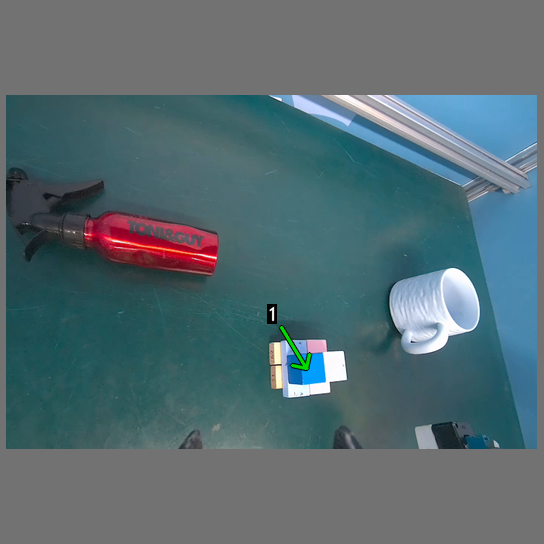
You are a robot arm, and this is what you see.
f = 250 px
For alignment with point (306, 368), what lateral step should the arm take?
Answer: Right: 0.043 m.
